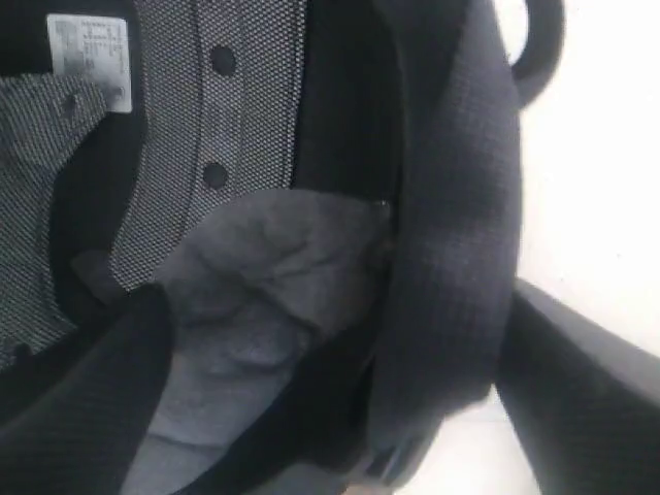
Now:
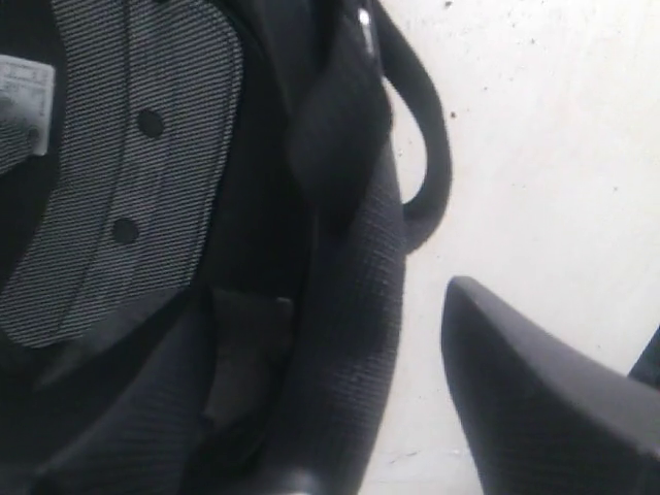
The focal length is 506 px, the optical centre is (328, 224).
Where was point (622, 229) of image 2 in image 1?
out of view
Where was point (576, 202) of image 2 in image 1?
out of view
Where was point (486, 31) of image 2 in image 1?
out of view
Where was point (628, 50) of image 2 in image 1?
out of view
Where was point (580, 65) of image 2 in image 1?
out of view
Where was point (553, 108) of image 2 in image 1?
out of view
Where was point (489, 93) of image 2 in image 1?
out of view
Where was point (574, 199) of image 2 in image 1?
out of view
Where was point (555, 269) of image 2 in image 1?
out of view
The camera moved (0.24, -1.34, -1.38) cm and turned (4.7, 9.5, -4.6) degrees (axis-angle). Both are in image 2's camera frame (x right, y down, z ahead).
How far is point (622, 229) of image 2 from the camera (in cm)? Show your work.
Same point in image 1: out of view, so can't triangulate
Depth by eye ≈ 25.1 cm
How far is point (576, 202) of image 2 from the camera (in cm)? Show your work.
Same point in image 1: out of view, so can't triangulate
Depth by eye ≈ 25.2 cm
